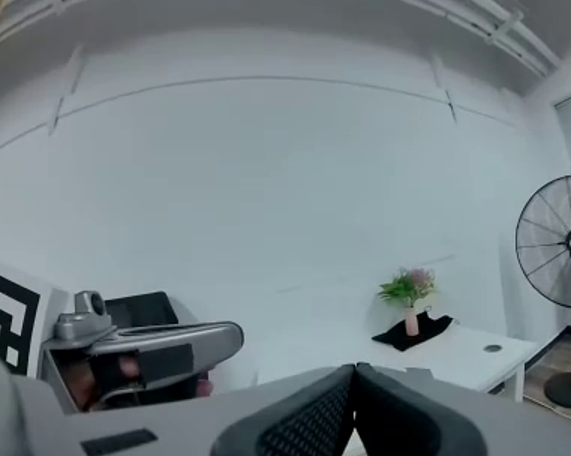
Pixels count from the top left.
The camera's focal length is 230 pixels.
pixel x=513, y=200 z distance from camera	1125 millimeters
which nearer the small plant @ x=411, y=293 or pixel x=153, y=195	the small plant @ x=411, y=293
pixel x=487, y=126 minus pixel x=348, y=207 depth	207 millimeters
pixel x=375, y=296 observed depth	949 millimeters
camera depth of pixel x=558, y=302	623 millimeters
